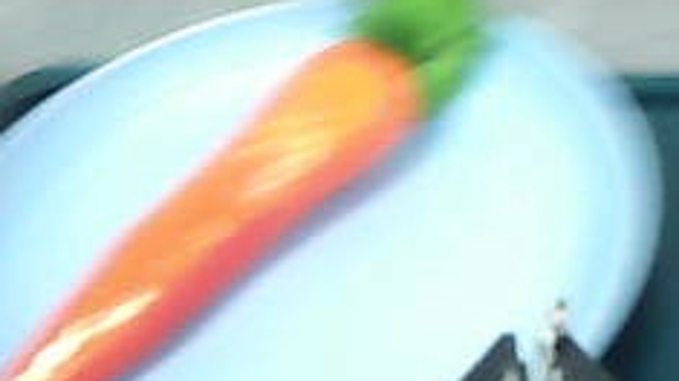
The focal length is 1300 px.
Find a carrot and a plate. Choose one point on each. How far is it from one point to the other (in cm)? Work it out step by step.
Carrot: pixel (365, 90), depth: about 37.4 cm
Plate: pixel (518, 206), depth: about 38.0 cm
Offset in the image plane: about 5.5 cm
Depth offset = 38.0 - 37.4 = 0.6 cm
Straight-line distance = sqrt(offset in the image plane^2 + depth offset^2) = sqrt(5.5^2 + 0.6^2) = 5.5 cm
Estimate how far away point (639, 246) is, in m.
0.37
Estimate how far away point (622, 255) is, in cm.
33.6
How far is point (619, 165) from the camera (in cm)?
36.0
